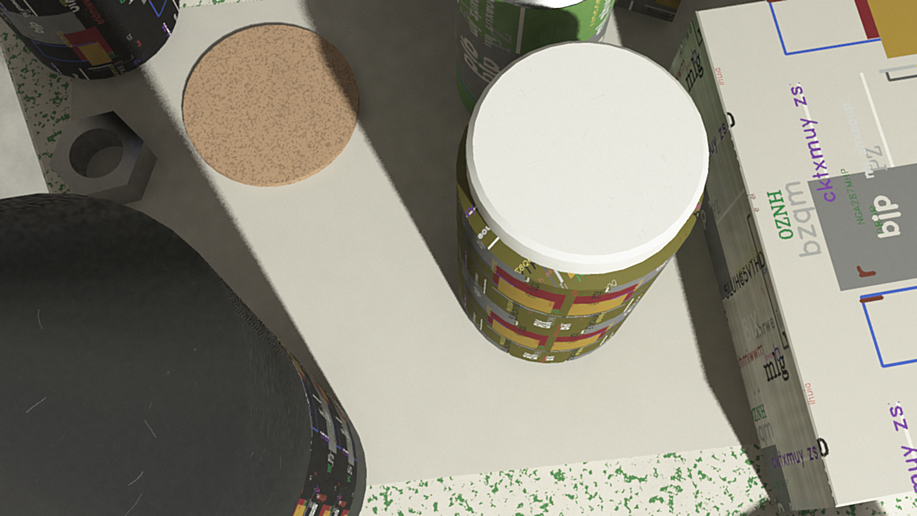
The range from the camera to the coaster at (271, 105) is 45.0 centimetres.
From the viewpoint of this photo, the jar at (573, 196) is 27.8 centimetres away.
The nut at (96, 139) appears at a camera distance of 43.8 centimetres.
